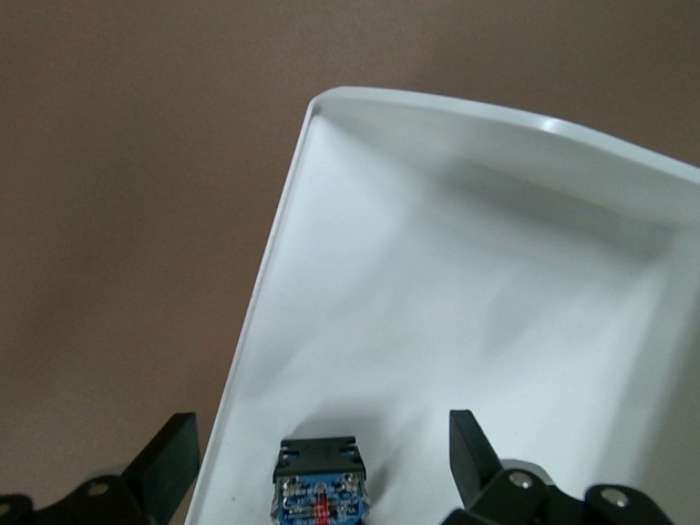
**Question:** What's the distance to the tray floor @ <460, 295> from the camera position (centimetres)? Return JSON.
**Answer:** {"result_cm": 19.0}

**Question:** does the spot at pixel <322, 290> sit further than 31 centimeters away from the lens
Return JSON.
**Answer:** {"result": false}

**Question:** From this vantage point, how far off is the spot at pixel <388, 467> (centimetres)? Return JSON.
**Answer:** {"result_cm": 19.2}

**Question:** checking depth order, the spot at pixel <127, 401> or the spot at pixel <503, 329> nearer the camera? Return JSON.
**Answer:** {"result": "spot at pixel <503, 329>"}

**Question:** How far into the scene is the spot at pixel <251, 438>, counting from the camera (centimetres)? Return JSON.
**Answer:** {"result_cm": 18.5}

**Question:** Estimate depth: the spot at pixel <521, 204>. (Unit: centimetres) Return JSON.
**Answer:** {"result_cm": 18.8}

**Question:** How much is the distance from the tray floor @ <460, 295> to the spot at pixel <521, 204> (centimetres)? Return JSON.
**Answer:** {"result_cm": 4.8}

